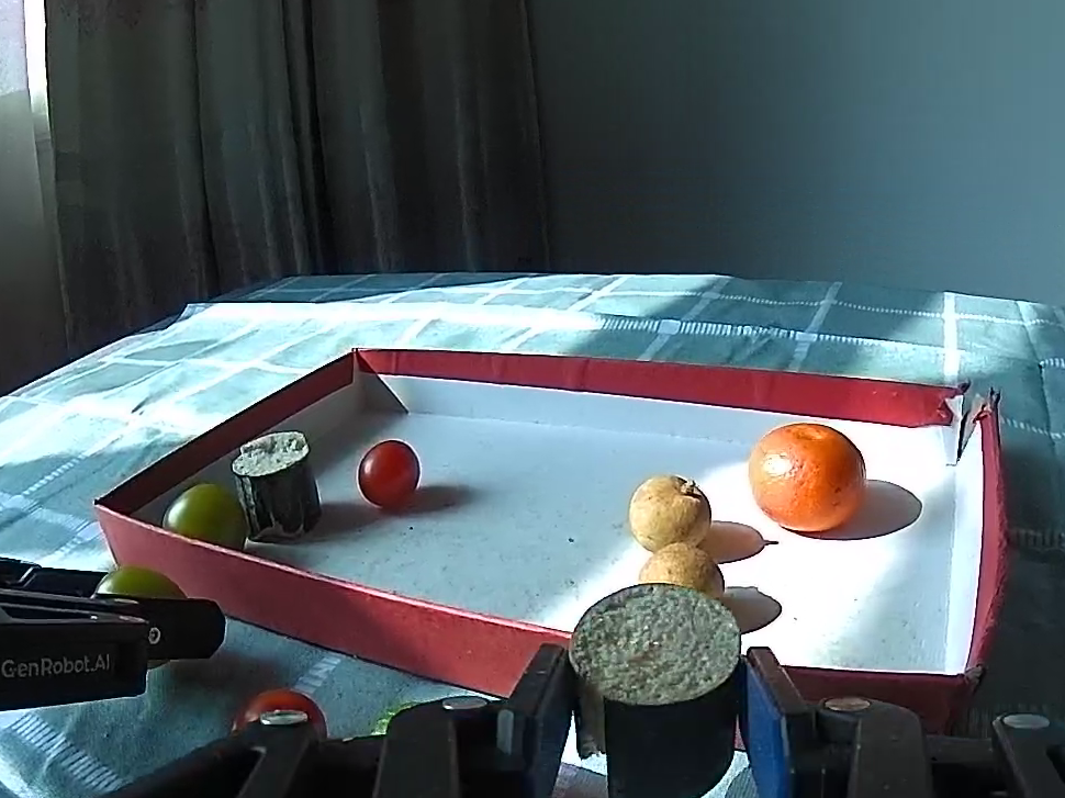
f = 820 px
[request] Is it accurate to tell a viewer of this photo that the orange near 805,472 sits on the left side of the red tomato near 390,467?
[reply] No.
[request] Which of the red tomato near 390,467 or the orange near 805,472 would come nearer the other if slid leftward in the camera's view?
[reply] The orange.
